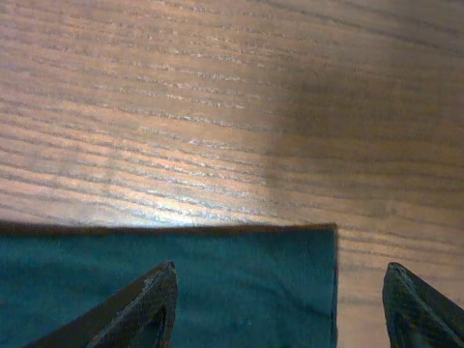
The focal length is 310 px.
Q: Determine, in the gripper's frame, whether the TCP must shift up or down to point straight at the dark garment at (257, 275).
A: down
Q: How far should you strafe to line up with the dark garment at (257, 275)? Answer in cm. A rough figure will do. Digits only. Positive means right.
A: -1
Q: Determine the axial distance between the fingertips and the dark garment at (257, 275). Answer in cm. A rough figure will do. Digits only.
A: 6
